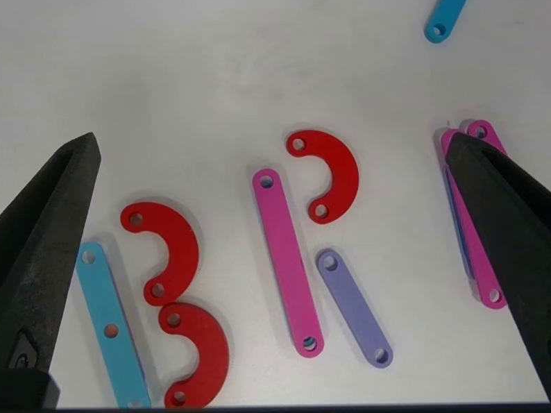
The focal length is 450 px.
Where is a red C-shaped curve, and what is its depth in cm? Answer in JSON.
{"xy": [146, 216], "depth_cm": 30.8}
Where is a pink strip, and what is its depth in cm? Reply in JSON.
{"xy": [282, 241], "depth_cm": 31.1}
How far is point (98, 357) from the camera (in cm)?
29.9
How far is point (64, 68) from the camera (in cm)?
32.8
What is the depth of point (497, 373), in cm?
31.5
